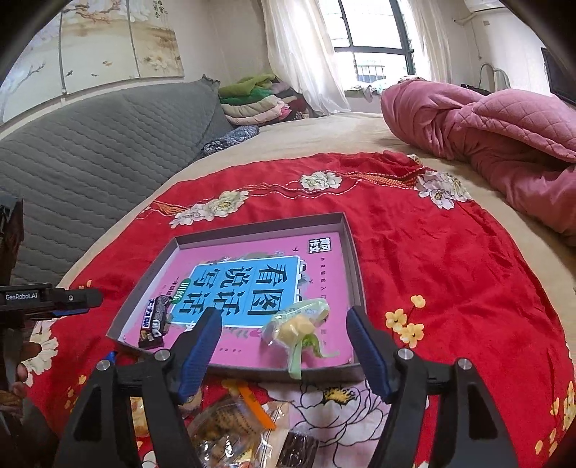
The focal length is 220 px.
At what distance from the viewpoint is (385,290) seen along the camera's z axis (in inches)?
8.49

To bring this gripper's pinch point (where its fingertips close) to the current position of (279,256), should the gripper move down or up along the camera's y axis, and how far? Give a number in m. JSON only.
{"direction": "up", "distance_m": 0.031}

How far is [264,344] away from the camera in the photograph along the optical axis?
0.200 metres

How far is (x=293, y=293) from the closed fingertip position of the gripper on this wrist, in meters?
0.118

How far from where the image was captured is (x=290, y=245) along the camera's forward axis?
12.62 inches

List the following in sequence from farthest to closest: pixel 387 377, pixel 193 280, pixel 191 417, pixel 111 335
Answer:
pixel 193 280
pixel 111 335
pixel 191 417
pixel 387 377

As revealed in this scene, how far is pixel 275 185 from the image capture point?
1.601 ft

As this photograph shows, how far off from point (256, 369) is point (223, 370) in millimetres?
35

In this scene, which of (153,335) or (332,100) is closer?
(153,335)

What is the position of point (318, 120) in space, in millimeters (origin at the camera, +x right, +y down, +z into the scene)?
(227, -887, 1299)

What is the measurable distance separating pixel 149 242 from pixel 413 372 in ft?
1.674

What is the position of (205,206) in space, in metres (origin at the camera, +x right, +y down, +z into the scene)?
(-0.195, -0.111, 0.506)

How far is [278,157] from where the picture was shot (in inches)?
28.22

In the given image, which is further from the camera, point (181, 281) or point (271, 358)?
point (181, 281)

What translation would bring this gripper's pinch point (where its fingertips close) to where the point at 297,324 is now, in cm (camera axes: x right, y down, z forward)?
(0.9, 1.9, 3.5)

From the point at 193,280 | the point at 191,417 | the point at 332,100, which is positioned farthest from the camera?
the point at 332,100

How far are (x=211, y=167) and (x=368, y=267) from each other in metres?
0.788

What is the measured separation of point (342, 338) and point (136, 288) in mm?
286

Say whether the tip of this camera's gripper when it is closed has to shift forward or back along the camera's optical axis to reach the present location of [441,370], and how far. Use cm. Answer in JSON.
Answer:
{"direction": "back", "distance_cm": 6.7}

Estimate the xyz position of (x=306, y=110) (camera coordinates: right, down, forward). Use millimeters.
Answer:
(231, -1560, 2081)

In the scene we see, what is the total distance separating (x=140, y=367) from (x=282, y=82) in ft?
8.691

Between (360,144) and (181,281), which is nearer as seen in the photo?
(181,281)

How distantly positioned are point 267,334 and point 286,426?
9.2 centimetres

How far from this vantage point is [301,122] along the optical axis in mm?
1357

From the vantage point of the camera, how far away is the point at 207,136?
1.262 metres

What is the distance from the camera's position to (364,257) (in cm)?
26.6

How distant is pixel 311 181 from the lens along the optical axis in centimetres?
46.3
